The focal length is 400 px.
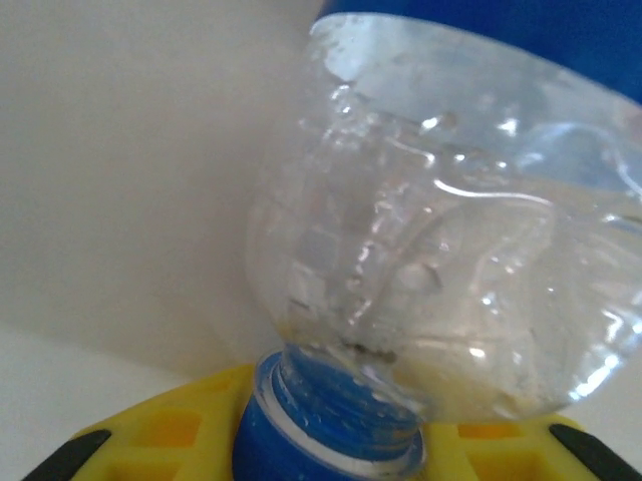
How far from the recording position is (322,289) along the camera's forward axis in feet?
0.304

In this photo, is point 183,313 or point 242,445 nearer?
point 242,445

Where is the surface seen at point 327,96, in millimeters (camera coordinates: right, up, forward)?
(1, 35, 96)

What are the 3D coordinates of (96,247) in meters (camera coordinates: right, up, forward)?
(-0.049, -0.002, 0.085)

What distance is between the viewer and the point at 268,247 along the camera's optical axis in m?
0.091

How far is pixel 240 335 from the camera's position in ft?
0.304

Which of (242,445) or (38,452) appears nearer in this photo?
(242,445)

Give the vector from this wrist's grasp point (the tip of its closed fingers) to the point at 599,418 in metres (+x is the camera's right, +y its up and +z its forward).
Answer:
(0.077, -0.016, 0.017)

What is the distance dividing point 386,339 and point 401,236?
2.6cm

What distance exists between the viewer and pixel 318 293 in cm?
9.2

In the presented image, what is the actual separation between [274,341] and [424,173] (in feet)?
0.189

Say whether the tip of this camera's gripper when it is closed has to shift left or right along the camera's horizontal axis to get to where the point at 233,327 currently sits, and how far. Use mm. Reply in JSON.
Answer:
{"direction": "left", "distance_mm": 22}

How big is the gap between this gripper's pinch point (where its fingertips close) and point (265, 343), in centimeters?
1.8

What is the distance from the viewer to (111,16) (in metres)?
0.077

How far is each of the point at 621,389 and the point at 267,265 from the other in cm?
10.6

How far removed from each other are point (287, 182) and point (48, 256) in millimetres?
54

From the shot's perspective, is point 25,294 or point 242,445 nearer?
point 242,445

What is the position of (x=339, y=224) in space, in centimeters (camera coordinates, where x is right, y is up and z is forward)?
(0.4, 0.4, 9.5)

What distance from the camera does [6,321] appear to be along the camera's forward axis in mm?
85

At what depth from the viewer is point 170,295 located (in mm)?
89

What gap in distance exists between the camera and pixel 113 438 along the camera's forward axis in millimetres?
61

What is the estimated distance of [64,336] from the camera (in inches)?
3.45
